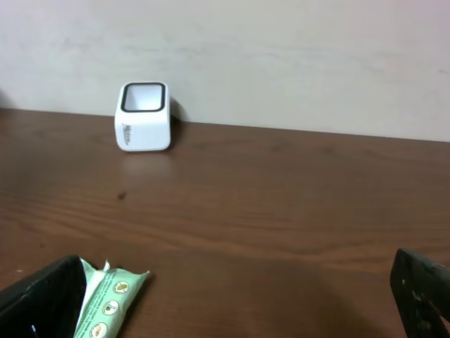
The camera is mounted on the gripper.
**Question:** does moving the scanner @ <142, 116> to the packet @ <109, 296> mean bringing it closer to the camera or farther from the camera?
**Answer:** closer

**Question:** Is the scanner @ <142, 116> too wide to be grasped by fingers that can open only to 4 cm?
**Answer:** Yes

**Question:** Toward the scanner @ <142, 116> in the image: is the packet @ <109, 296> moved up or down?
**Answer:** up

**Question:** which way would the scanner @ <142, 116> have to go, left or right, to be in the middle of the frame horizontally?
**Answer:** right

